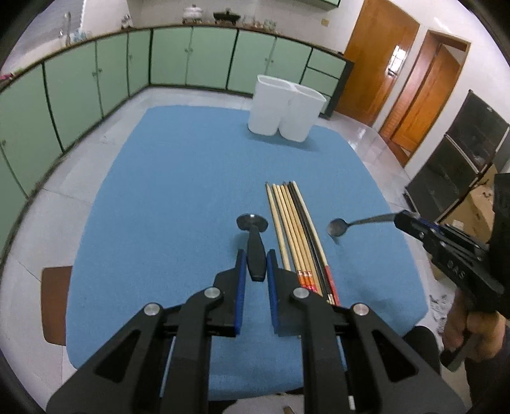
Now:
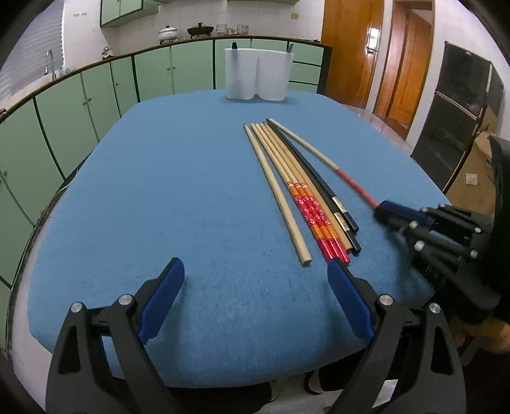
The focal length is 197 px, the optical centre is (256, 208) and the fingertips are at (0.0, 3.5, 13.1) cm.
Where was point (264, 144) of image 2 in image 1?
[282, 216]
